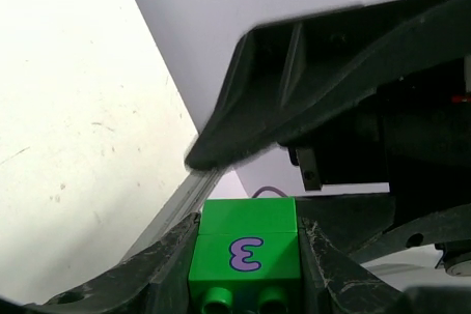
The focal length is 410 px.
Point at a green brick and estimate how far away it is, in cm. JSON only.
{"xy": [271, 216], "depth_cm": 13.5}
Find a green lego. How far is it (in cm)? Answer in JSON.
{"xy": [244, 279], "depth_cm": 11.2}
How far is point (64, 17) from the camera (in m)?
0.48
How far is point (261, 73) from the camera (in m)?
0.16
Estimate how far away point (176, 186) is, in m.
0.62
